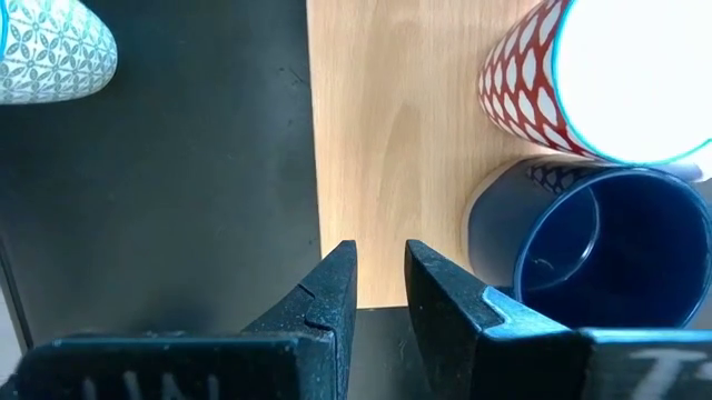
### Depth-wise, the spot at (471, 221) or the spot at (88, 256): which comes first?
the spot at (471, 221)

### how far away is the spot at (196, 135) from the camera in this shot
28.7 cm

### The spot at (88, 256) to the spot at (196, 135), how far?
14.1 cm

### Find the depth of the spot at (265, 218).
30.3 cm

### The spot at (122, 276) to the spot at (265, 218), how far?
13.3 cm

### In this photo, does the spot at (122, 276) lie less than 40 cm from the point the shot was taken from? Return a boolean.
true

### Checking: how far is the spot at (458, 255) from my camera right now?
26.5 cm

### distance camera the spot at (286, 66)
27.9 cm

